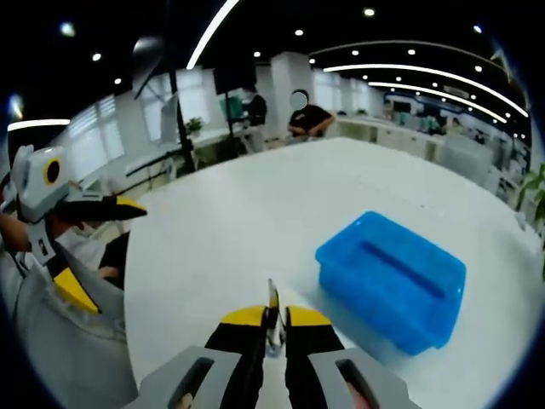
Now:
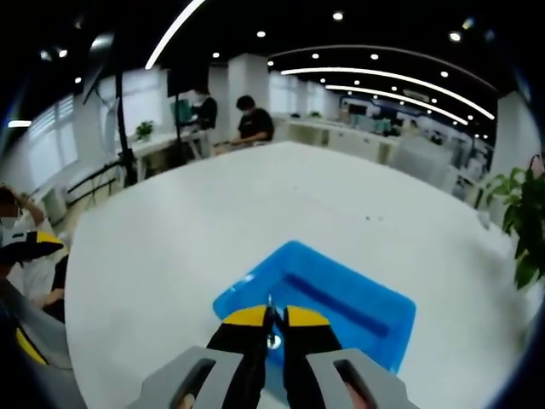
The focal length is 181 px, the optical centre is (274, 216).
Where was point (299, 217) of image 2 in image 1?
[365, 201]
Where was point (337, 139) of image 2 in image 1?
[385, 137]
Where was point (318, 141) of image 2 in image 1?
[367, 139]
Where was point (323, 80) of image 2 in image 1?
[365, 77]
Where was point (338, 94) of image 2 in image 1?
[381, 91]
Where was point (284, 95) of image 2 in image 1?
[329, 92]
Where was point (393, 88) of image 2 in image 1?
[434, 84]
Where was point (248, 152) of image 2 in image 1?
[304, 146]
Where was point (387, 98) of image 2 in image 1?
[429, 95]
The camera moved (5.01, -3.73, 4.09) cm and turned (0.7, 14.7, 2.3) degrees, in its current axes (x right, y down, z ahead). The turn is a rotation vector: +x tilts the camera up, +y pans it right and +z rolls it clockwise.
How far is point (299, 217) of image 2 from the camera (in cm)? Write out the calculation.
Match in image 1: (365, 201)
Lens distortion: too large to triangulate
Depth by eye ≈ 35.7 cm
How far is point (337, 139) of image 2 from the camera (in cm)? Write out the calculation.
Match in image 1: (385, 137)
Lens distortion: too large to triangulate
Depth by eye ≈ 228.7 cm
